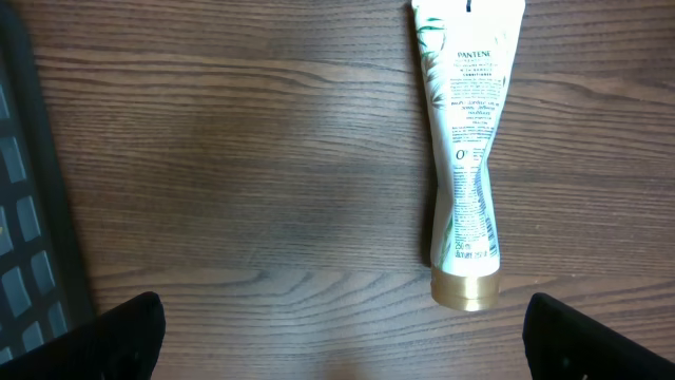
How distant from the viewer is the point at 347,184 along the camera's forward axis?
10.42 inches

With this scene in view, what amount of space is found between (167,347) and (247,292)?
3.48 inches

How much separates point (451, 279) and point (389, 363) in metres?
0.119

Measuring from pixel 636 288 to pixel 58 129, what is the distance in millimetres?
485

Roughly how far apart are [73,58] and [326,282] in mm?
246

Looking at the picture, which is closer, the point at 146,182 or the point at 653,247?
the point at 146,182

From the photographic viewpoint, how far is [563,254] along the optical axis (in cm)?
28.7

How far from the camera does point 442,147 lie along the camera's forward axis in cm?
23.4

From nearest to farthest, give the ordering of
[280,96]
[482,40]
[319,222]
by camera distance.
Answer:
1. [482,40]
2. [280,96]
3. [319,222]

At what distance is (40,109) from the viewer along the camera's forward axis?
239mm

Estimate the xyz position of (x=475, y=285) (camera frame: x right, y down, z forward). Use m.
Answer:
(0.093, 0.065, 0.235)

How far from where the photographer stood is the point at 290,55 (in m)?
0.241

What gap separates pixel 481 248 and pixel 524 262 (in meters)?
0.086

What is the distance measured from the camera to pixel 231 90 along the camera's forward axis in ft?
0.803

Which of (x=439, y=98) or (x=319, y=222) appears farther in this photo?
(x=319, y=222)

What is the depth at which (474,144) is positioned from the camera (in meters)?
0.226

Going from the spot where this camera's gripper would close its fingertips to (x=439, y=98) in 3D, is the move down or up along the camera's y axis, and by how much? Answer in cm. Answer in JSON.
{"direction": "up", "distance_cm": 9.5}

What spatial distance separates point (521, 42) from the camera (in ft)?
0.803

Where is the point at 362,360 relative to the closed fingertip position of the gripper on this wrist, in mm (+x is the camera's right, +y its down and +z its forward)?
(21, 116, 207)

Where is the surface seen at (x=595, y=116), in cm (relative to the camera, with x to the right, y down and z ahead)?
(19.6, -5.7, 26.0)

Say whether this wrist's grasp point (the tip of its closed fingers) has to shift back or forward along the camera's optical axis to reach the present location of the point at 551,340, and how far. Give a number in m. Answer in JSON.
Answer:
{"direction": "back", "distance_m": 0.018}

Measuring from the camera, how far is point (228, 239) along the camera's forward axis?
0.271m

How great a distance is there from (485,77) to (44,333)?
34.1 centimetres

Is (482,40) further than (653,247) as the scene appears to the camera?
No

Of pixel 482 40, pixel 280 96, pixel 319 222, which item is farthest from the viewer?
pixel 319 222

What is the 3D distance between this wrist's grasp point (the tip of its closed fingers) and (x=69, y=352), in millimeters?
59

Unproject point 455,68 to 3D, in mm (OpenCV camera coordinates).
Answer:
(76, -80, 223)
